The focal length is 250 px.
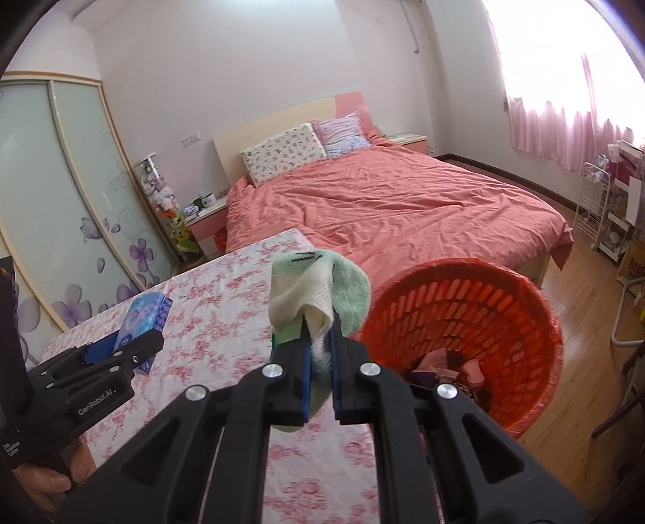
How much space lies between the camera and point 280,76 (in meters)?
1.811

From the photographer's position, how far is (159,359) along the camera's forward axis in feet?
1.087

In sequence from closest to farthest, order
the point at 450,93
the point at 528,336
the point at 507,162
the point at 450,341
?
the point at 528,336, the point at 450,341, the point at 507,162, the point at 450,93

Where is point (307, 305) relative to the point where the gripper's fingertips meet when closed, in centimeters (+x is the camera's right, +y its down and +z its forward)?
(-0.7, -1.8, -2.3)

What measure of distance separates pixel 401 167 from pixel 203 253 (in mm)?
1935

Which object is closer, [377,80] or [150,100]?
[150,100]

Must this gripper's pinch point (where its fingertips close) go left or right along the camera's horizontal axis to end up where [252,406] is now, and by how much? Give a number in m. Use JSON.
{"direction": "left", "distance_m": 0.021}

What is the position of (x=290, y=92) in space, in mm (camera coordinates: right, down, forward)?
(-290, -1619, 1919)

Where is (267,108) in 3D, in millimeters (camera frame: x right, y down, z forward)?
(-501, -1447, 1948)

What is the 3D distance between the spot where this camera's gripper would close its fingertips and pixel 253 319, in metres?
0.254

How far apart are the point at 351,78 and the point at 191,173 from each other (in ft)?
6.066

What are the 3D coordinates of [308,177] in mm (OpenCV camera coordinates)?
(-91, -641, 1775)

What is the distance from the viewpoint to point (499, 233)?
2.300 ft

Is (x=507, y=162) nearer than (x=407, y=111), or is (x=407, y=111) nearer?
(x=507, y=162)

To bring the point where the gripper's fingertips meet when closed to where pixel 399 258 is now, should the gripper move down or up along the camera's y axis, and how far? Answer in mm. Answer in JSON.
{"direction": "up", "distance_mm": 52}

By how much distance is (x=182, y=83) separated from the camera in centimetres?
156.7

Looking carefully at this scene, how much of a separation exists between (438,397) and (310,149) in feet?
7.149

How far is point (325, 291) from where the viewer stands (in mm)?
111

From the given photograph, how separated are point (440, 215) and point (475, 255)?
0.293 metres

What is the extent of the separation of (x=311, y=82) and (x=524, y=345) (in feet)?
8.280

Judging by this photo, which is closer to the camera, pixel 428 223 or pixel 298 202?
pixel 428 223

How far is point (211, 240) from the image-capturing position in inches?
80.41

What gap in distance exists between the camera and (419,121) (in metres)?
2.403

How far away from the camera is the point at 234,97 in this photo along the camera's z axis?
180.2 centimetres

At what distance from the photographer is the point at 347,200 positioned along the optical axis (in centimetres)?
127.5

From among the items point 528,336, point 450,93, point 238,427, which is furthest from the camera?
point 450,93

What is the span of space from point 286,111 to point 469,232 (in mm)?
1950
